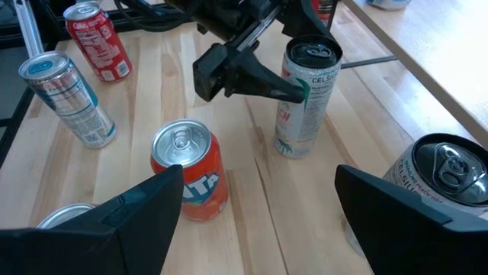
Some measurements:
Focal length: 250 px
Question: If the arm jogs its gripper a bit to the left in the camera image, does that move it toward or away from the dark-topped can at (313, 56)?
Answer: away from

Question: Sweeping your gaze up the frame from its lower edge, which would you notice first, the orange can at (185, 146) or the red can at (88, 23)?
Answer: the orange can

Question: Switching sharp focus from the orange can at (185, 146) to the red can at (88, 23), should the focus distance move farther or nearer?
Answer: farther

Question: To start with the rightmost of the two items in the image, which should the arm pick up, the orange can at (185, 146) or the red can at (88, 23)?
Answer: the orange can

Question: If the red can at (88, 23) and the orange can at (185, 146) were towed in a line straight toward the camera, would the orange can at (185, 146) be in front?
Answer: yes

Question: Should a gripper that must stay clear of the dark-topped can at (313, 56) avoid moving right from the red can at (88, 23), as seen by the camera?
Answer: yes

